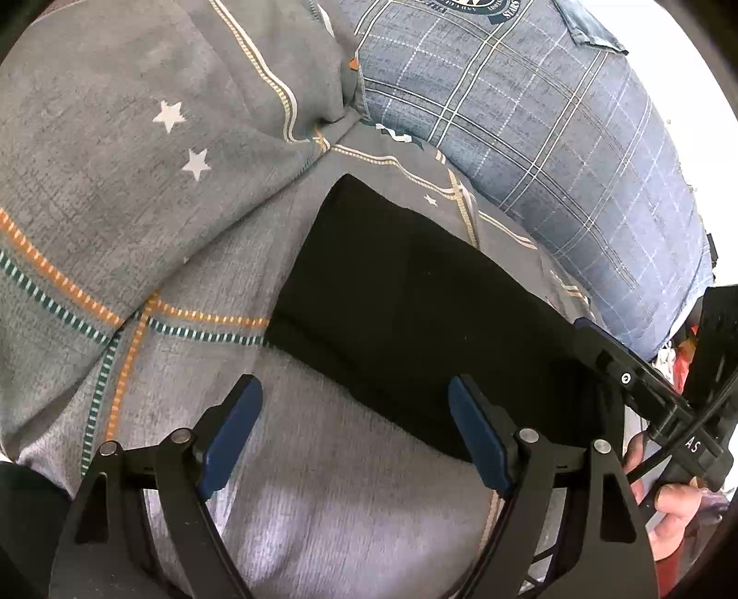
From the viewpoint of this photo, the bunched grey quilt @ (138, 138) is 0.080 metres away.
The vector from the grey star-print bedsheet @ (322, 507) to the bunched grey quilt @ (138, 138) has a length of 0.185 metres.
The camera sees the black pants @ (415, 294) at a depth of 0.150 metres.
